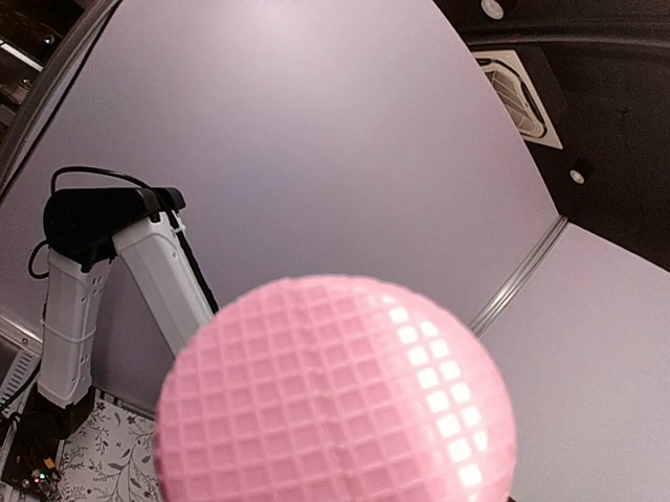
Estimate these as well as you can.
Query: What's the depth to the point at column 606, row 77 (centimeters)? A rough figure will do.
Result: About 203 centimeters.
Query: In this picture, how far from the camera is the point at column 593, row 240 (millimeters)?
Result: Its depth is about 752 millimeters.
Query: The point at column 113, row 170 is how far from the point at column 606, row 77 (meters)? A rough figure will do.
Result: Around 3.19 meters.
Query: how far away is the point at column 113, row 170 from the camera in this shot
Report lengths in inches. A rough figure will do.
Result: The depth is 18 inches.
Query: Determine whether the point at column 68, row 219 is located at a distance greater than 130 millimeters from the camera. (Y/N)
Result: Y
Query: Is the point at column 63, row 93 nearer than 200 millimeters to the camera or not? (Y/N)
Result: N
